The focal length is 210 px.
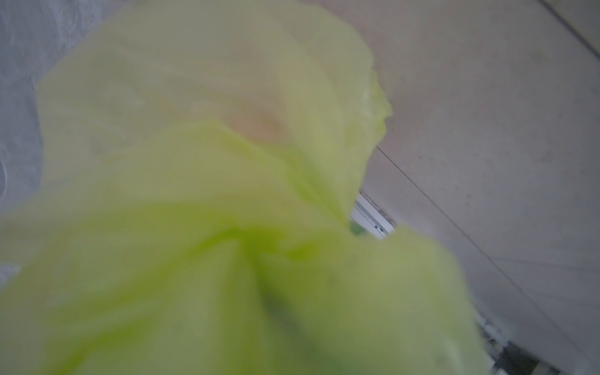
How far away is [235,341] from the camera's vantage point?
8.15 inches

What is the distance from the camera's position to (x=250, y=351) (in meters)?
0.074

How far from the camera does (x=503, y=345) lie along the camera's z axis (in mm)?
249

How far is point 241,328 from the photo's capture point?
0.211 m

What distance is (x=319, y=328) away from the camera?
21.8cm

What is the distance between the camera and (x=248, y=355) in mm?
72

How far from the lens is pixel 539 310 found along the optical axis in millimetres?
186

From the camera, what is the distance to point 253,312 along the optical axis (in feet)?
0.730

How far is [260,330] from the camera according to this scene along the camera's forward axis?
0.220 m
